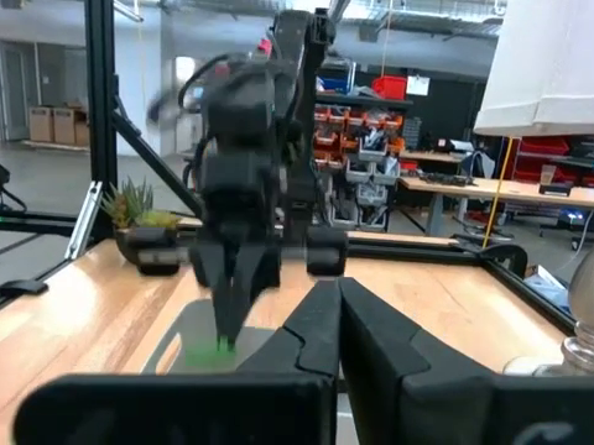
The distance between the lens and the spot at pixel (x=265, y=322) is 49.8 cm.
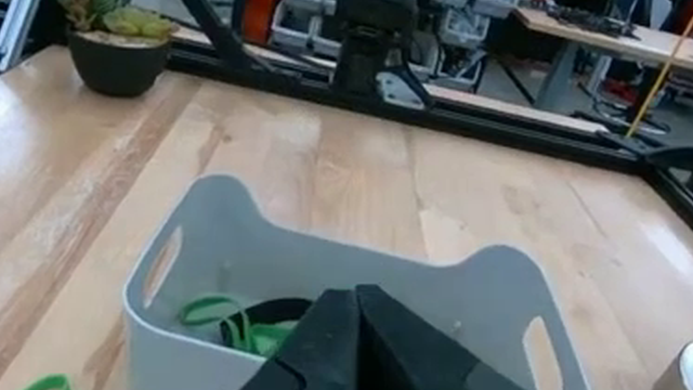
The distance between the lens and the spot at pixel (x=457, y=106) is 75.7 cm.
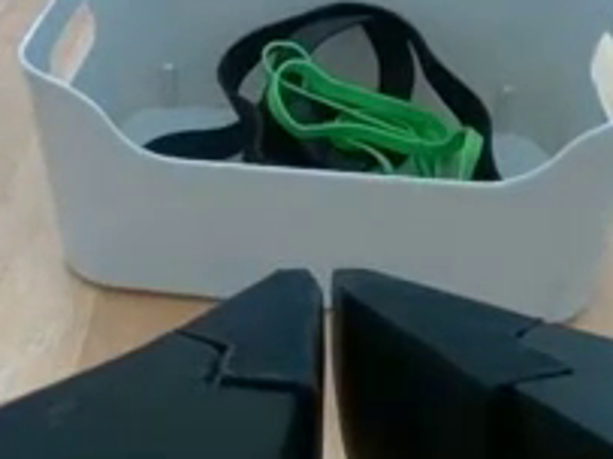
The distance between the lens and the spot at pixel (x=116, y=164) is 29.6 cm.
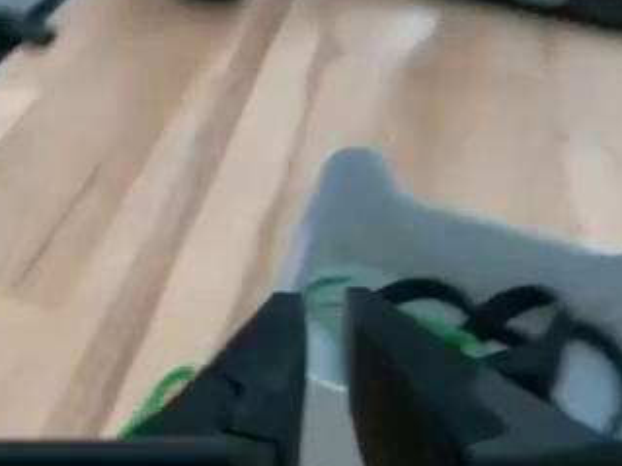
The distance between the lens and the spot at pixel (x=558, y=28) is 61.6 cm.
